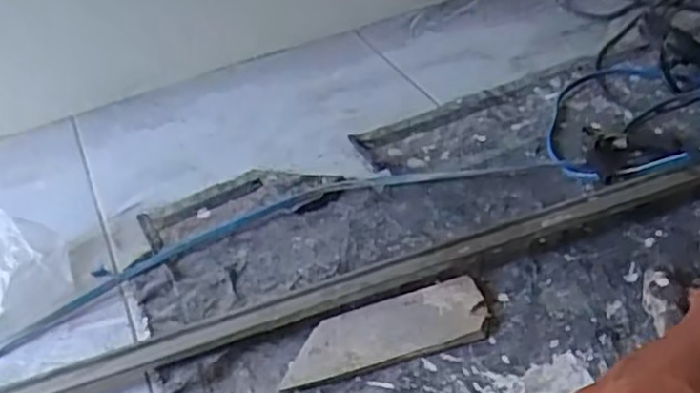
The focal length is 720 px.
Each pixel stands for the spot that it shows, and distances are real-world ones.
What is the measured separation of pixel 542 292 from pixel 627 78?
466mm

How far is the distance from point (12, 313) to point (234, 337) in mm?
266

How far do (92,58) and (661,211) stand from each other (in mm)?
893

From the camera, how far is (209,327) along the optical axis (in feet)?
2.427

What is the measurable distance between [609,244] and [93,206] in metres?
0.677

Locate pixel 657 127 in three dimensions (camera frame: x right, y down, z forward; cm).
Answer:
(40.9, -9.2, 93.1)

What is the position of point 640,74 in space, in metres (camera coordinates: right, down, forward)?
(0.431, -0.181, 1.046)

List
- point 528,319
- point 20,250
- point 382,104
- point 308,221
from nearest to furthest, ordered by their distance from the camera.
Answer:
point 528,319 < point 20,250 < point 308,221 < point 382,104

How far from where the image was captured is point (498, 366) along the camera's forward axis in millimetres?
680

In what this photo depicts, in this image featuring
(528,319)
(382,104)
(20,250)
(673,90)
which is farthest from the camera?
(382,104)

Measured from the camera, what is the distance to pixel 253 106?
1206 millimetres

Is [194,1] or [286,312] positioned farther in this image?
[194,1]

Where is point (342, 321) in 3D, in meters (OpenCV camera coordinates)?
(-0.007, 0.131, 0.742)

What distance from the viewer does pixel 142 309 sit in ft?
2.698

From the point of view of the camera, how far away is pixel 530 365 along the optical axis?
0.671 m

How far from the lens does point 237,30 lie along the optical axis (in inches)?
44.52

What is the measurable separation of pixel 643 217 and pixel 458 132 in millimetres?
302

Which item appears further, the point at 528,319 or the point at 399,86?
the point at 399,86

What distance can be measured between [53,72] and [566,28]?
0.854m

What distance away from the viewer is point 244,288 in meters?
0.823

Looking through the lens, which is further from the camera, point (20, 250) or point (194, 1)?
point (194, 1)

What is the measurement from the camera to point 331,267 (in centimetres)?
81.2

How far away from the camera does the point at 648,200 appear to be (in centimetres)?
79.3
